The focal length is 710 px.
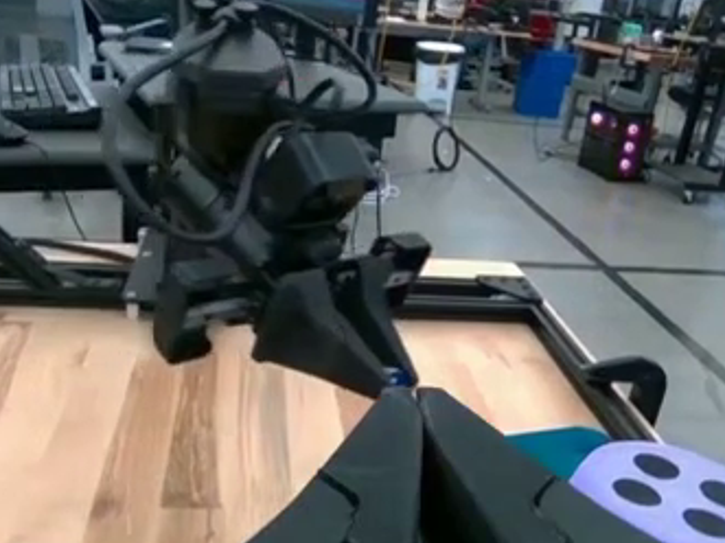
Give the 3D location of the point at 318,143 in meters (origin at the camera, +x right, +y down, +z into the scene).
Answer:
(-0.023, -0.067, 0.377)

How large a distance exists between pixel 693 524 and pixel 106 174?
2.984 feet

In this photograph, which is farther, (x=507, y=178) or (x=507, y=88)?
(x=507, y=88)

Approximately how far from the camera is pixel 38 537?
42.4cm

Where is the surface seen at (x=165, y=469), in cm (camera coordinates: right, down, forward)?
(-14.0, 14.1, 49.7)

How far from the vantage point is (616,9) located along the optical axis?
523.1 cm

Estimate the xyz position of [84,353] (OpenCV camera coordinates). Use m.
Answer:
(-0.249, 0.074, 0.628)

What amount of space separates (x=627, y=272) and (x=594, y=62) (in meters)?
2.741

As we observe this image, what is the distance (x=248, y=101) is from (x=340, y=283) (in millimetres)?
111

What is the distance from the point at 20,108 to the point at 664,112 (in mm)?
4960

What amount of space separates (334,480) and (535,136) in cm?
575.1

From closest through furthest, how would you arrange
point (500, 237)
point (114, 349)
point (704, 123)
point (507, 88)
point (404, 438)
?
point (404, 438) → point (114, 349) → point (500, 237) → point (704, 123) → point (507, 88)

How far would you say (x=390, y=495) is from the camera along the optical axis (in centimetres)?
6.9

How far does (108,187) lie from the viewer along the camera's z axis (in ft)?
3.299

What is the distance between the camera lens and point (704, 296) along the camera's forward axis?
10.346 feet

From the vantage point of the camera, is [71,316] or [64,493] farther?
[71,316]

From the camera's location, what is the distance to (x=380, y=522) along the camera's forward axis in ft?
0.209

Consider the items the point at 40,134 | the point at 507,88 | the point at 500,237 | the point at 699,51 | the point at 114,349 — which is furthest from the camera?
the point at 507,88

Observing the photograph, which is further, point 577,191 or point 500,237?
point 577,191

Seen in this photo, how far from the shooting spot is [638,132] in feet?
15.116

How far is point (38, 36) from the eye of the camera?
124.02 inches

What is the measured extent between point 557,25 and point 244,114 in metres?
5.511

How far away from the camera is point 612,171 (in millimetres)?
4764
